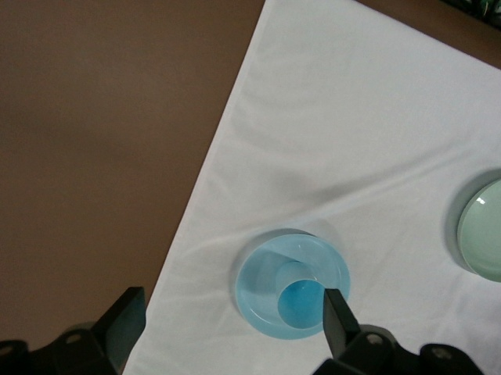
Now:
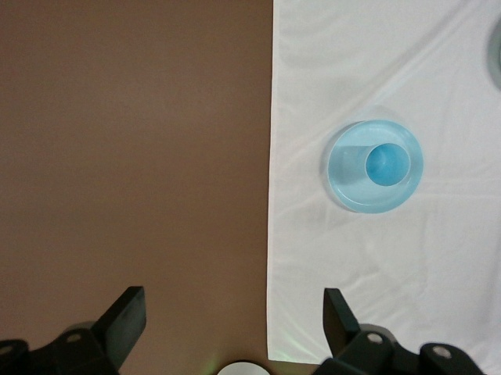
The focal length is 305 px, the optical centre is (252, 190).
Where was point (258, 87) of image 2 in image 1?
[192, 145]
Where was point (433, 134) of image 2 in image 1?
[368, 271]
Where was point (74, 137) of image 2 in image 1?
out of view
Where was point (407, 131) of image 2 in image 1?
[343, 259]
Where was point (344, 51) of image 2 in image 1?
[307, 145]
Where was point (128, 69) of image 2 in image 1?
[25, 52]
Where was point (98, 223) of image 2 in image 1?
out of view
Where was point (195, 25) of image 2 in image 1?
[138, 37]
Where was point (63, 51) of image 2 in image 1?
out of view
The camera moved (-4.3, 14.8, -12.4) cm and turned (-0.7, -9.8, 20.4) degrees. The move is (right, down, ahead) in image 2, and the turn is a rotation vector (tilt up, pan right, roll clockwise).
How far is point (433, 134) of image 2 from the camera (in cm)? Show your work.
Match in image 1: (368, 271)
Lens distortion: small
Corrected for the turn = (368, 271) rotated by (0.7, 9.8, -20.4) degrees = (454, 215)
Parallax in y = 215 - 134 = 81 px
Pixels from centre = 215 - 190 = 25 px
Depth = (focal length × move down - pixels from centre × move ahead) / parallax = (305 × 14.8 - 25 × (-12.4)) / 81 = (4514 - (-310)) / 81 = 4824 / 81 = 59.6 cm
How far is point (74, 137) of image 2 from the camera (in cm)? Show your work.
Match in image 1: out of view, so can't triangulate
Estimated depth ≈ 61.2 cm
